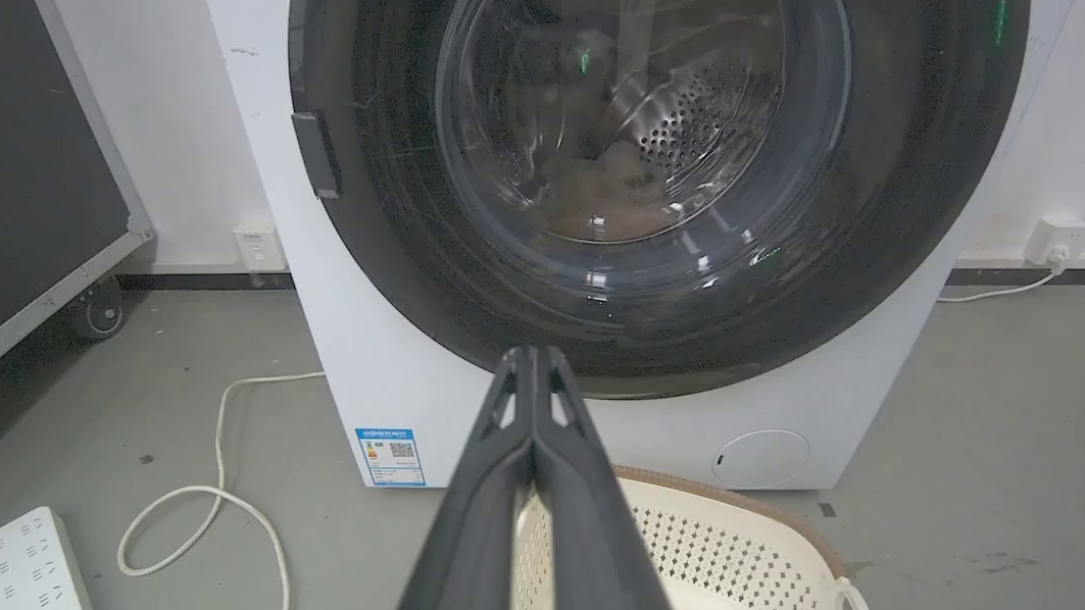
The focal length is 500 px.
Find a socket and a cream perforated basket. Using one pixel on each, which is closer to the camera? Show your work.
Socket: pixel (1062, 229), depth ≈ 97.0 cm
Cream perforated basket: pixel (753, 575), depth ≈ 52.3 cm
Depths: 52.3 < 97.0
Closer: cream perforated basket
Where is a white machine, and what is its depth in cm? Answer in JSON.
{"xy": [640, 170], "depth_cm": 44.3}
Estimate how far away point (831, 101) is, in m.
0.372
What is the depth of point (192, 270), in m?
1.139
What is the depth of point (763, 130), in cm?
40.7
